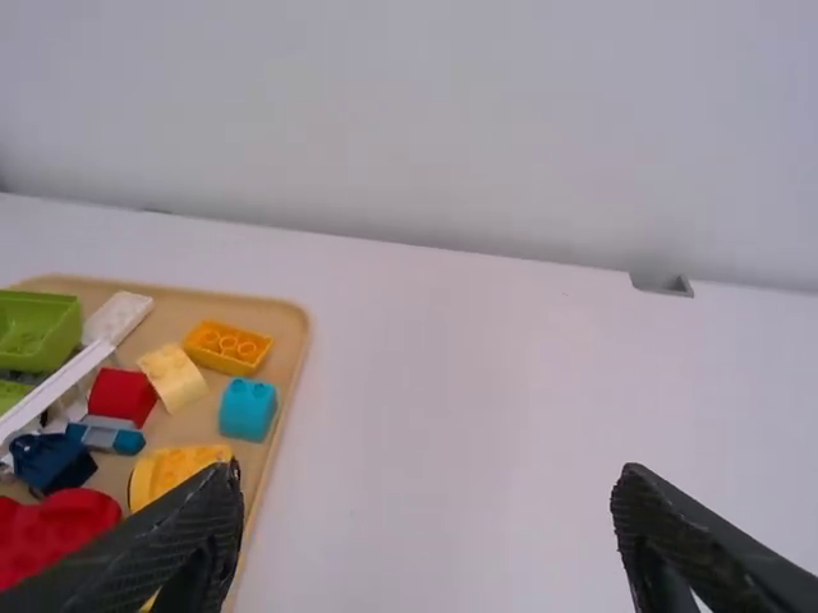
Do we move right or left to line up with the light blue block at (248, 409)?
It's left for the light blue block at (248, 409).

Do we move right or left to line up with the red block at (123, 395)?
It's left for the red block at (123, 395).

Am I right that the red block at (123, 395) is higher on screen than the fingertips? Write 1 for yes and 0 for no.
1.

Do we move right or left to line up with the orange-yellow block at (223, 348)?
It's left for the orange-yellow block at (223, 348).

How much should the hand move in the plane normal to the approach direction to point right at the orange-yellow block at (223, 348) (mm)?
Move the gripper 155 millimeters left and 125 millimeters down.

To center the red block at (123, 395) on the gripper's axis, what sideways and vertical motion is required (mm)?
The alignment correction needed for the red block at (123, 395) in the gripper's frame is 207 millimeters left and 131 millimeters down.

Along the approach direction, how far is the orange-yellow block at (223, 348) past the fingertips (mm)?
Still 268 millimeters.

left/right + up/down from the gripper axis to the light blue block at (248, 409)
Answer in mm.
To center the light blue block at (248, 409) on the tool axis, the gripper moves 121 millimeters left and 143 millimeters down.

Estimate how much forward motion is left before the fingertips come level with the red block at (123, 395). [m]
Approximately 0.214 meters.

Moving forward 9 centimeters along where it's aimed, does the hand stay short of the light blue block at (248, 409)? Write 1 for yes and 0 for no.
1

